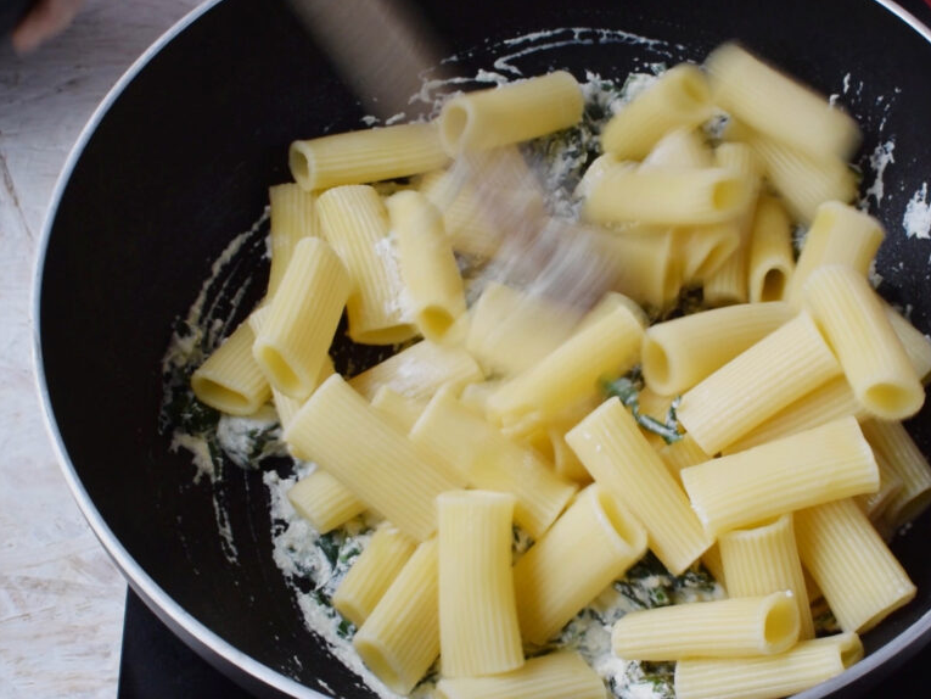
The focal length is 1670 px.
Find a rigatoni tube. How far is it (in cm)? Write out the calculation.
Position in the image: (783, 477)
Edges: (691, 502), (870, 452)
Apparent size = sqrt((870 - 691)^2 + (502 - 452)^2) = 186 px
Physical size ≈ 5.1 cm
Depth = focal length * physical size / apparent size = 1670 * 5.1 / 186 = 45.8 cm
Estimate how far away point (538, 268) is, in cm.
52.8
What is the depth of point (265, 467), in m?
0.535
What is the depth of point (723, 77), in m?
0.548
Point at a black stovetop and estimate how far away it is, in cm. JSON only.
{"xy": [200, 678], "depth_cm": 48.6}
